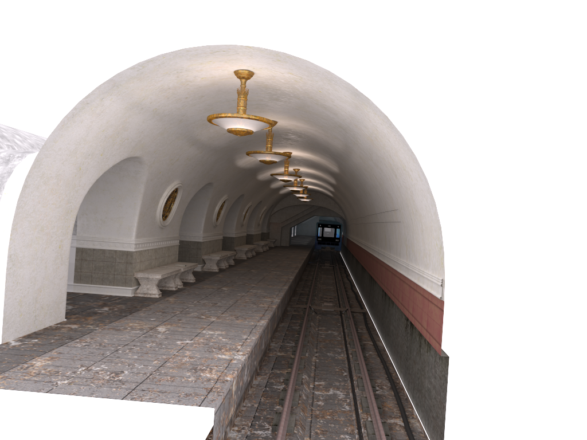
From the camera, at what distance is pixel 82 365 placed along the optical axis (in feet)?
19.3

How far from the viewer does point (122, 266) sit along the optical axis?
431 inches

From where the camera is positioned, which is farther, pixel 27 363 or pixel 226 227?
pixel 226 227

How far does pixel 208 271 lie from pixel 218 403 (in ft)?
39.8

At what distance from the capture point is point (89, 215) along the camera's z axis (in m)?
11.0

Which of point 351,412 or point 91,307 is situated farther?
point 91,307

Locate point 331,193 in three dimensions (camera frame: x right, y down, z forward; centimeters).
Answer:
(217, -152, 2893)

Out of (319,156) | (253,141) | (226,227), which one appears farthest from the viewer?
(226,227)

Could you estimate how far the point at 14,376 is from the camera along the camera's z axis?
5.37 metres

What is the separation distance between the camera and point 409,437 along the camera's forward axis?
6.84 metres

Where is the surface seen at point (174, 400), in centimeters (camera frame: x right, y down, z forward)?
(-116, 177, 497)

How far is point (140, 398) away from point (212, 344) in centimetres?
230

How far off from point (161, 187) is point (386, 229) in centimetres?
532

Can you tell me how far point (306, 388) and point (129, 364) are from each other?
383cm

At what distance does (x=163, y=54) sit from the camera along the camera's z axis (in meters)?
6.52

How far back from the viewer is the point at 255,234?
29437mm

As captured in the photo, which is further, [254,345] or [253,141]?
[253,141]

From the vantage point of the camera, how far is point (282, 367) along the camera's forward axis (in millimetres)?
9901

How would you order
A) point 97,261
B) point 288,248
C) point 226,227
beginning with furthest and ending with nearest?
point 288,248 > point 226,227 > point 97,261

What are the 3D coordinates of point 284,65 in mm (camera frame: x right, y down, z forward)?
(-121, -2111, 6922)

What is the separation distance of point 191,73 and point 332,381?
6065mm

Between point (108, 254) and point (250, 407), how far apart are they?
202 inches

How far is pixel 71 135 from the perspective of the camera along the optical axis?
7013 mm
